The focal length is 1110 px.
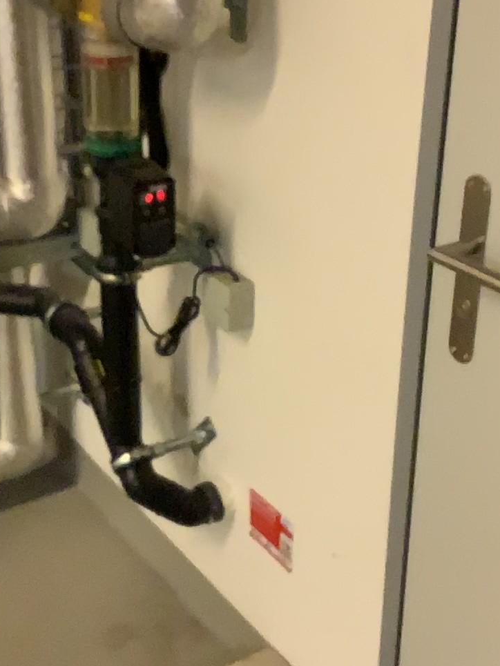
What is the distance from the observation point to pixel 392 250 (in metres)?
1.44

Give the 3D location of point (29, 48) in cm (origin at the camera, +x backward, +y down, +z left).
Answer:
(-205, -53, 41)

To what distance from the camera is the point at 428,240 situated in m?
1.35

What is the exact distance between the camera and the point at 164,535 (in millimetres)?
2180

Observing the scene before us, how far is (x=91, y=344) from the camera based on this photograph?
1.99 m

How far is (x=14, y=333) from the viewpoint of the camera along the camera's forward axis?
2454mm

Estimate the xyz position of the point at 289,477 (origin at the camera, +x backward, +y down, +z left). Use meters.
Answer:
(-1.80, 0.23, -0.06)

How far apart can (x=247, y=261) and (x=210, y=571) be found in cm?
67

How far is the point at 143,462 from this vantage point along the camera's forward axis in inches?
82.5

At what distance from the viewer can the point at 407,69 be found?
1332 millimetres

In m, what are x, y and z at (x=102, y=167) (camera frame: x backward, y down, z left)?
(-1.66, -0.25, 0.22)

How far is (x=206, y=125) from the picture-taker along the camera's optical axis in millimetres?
1758

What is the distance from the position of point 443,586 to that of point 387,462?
0.59 ft

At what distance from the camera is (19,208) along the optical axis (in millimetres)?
2097
